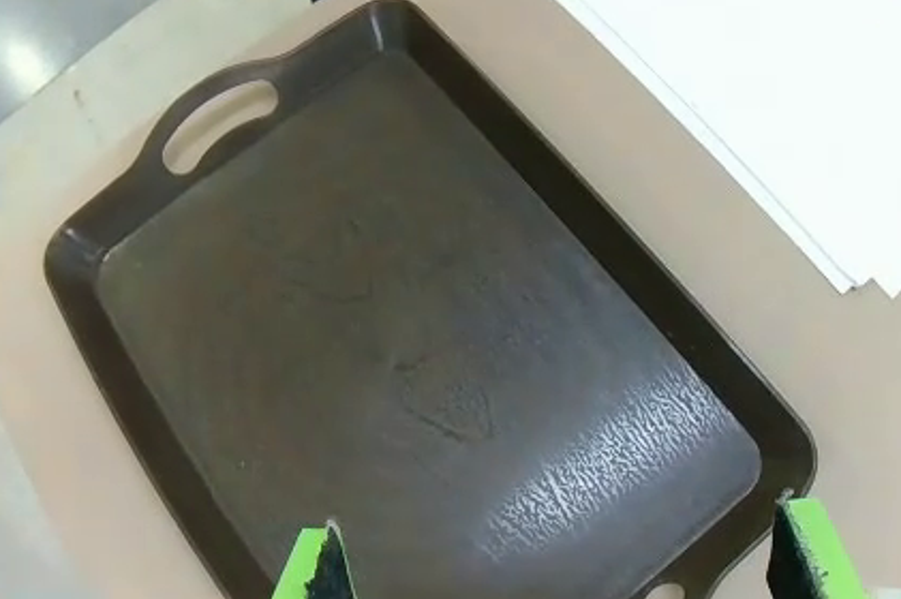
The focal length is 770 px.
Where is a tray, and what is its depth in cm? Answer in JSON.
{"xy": [379, 321], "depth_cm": 42.5}
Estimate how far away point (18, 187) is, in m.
1.358
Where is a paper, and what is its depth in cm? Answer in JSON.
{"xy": [842, 99], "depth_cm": 47.2}
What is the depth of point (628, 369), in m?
0.418
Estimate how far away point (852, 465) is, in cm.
40.8
